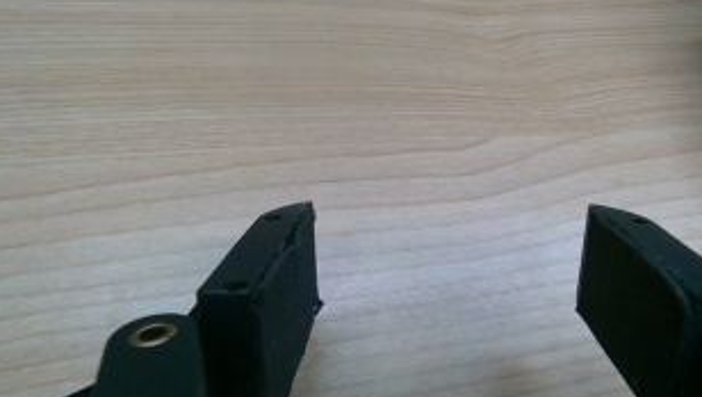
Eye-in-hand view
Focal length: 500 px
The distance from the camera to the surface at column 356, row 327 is 117 mm.
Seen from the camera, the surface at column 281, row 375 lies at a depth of 77 mm.
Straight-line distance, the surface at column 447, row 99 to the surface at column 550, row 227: 55 mm.
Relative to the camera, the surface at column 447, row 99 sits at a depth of 162 mm.
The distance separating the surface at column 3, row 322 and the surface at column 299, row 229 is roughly 76 mm.
